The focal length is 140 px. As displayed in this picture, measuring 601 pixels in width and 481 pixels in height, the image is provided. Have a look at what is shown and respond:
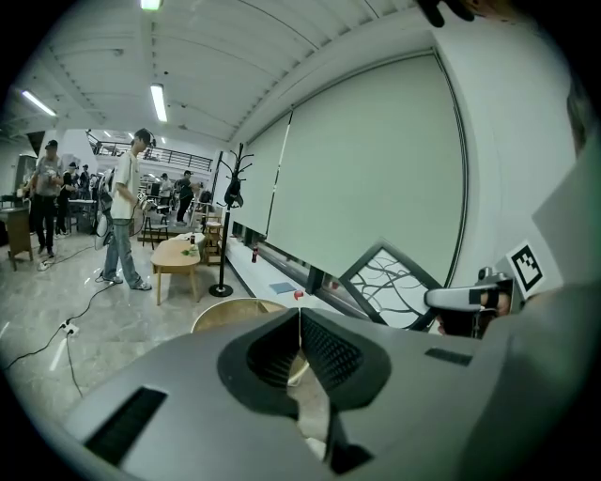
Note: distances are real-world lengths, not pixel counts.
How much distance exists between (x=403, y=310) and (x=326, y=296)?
1.084 meters

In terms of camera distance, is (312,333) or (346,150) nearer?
(312,333)

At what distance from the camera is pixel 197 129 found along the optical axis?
2547 mm

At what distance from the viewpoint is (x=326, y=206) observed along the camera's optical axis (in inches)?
43.53

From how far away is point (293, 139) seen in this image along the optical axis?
1509mm

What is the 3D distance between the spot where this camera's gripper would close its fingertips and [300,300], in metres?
1.000

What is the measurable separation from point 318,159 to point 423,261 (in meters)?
1.145

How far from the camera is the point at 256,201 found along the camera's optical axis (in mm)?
2076

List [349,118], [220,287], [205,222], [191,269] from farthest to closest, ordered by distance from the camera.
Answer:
[205,222] > [220,287] > [191,269] > [349,118]

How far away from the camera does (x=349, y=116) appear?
37.17 inches

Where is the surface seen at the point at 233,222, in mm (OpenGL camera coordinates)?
(-1554, 415, -3087)

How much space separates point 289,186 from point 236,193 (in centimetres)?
59.0

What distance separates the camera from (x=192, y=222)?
352.2 centimetres

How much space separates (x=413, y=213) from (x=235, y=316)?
4.010 ft

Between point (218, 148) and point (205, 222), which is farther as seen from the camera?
point (218, 148)

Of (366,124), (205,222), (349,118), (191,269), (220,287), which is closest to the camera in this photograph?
(366,124)

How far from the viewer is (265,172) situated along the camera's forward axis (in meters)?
1.958

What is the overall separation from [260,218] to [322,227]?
1113mm

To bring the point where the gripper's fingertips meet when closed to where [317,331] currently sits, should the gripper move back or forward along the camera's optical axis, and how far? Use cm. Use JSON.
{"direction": "back", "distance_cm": 2.9}

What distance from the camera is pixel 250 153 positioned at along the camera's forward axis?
8.524ft

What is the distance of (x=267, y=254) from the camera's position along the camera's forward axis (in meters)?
2.090

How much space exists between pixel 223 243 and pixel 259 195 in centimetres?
91.0

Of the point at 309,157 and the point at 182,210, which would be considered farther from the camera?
the point at 182,210

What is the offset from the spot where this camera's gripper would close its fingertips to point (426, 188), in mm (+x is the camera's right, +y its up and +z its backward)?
(673, 332, -478)

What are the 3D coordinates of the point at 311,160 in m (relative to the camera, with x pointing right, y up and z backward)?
(0.105, 0.776, -1.264)

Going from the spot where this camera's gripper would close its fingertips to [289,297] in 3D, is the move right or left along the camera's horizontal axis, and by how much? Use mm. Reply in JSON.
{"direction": "left", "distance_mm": 99}

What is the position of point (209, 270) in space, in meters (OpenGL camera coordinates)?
(-1.459, -0.486, -2.032)
